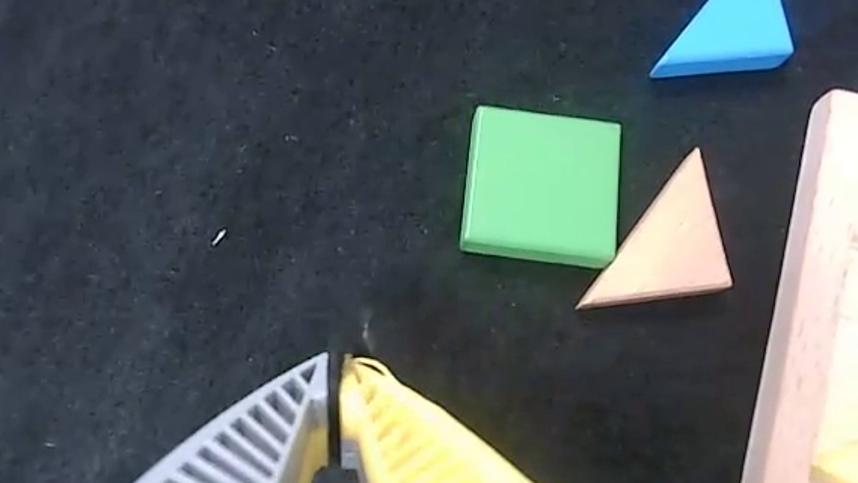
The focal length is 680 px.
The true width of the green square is 35 mm.
